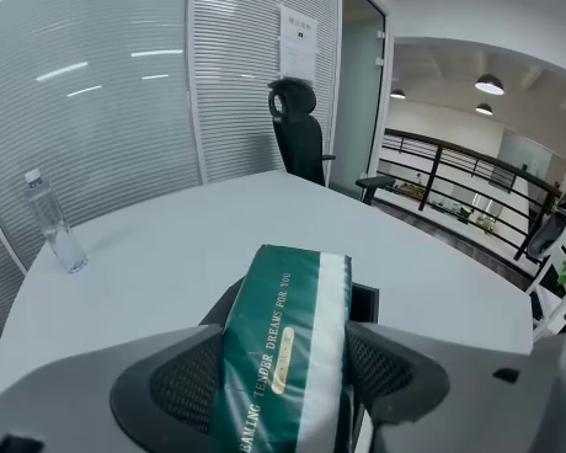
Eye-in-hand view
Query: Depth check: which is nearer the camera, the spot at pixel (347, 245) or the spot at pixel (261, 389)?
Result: the spot at pixel (261, 389)
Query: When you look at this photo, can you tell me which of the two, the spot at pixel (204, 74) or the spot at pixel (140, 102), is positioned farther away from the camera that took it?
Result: the spot at pixel (204, 74)
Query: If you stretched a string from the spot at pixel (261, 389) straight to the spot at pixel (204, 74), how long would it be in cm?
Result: 110.9 cm
